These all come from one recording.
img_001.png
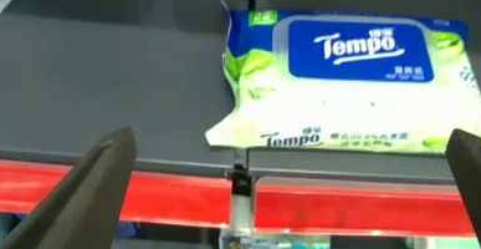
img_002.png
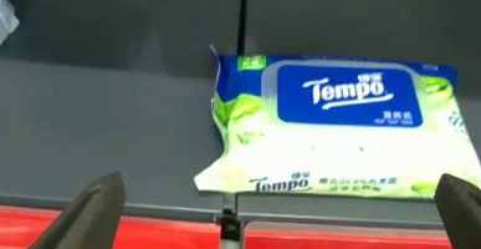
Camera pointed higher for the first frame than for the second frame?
No.

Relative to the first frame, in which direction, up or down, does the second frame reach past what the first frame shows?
Up.

